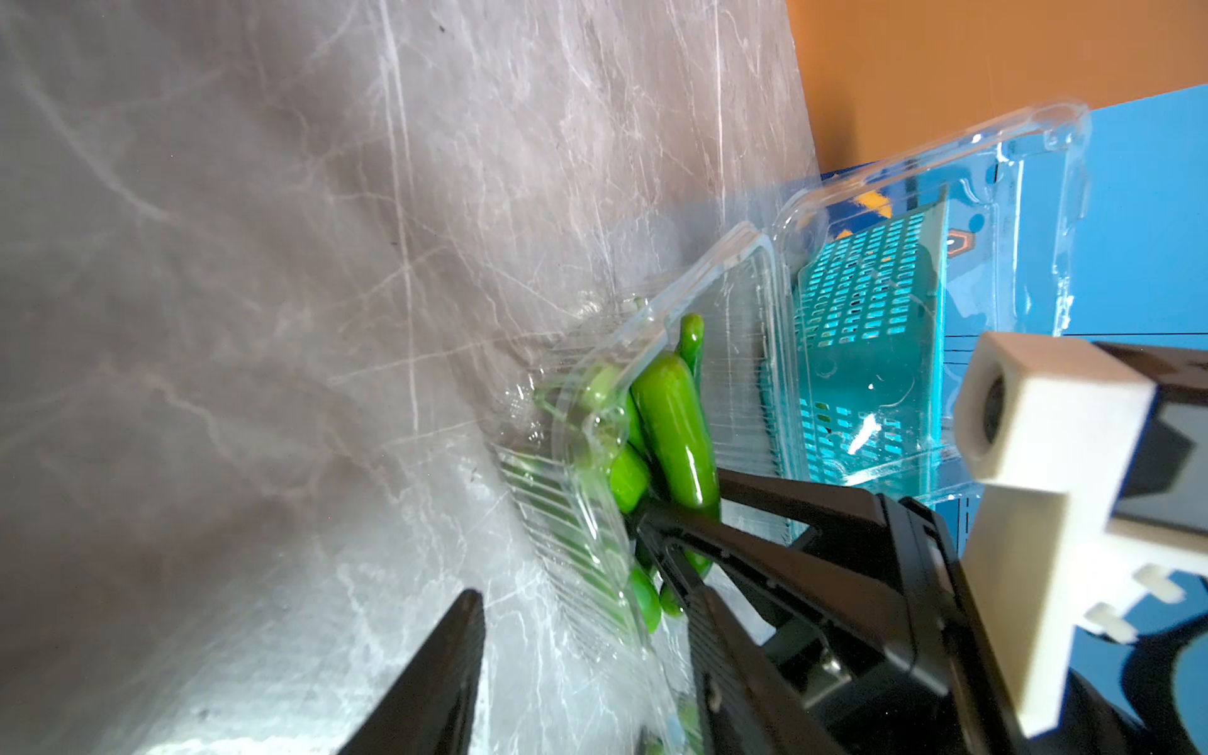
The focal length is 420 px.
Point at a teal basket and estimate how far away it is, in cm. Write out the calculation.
Location: (870, 289)
Opposite edges: (864, 471), (872, 225)
Size in pixels = √((872 − 864)² + (471 − 225)²) = 246 px
Real size ≈ 18.3 cm
Depth = focal length × real size / size in pixels = 420 × 18.3 / 246 = 31.2 cm
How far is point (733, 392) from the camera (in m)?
0.292
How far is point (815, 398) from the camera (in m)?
0.303
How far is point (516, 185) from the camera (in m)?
0.142
